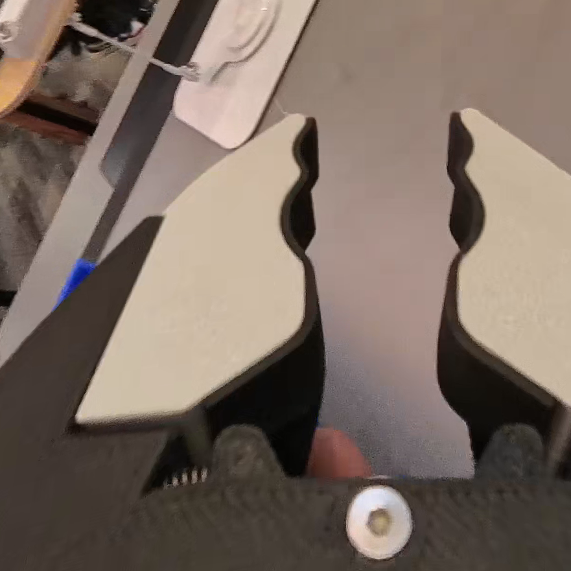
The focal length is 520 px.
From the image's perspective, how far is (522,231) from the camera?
3.25 inches

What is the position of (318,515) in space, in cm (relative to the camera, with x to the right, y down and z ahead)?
(0.4, 2.1, 5.6)

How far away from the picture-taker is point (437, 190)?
282 millimetres

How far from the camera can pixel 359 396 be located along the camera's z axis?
0.31 m

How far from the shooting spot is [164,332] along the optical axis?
0.08m

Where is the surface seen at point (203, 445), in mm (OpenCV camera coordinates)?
(-9, 18, 72)

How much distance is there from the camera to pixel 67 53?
3.44 m

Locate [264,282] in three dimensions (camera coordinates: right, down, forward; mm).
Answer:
(-3, -2, 83)

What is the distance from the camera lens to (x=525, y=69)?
245 mm

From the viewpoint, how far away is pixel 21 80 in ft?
1.22

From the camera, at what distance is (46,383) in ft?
0.25

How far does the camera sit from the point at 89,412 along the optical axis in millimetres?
73
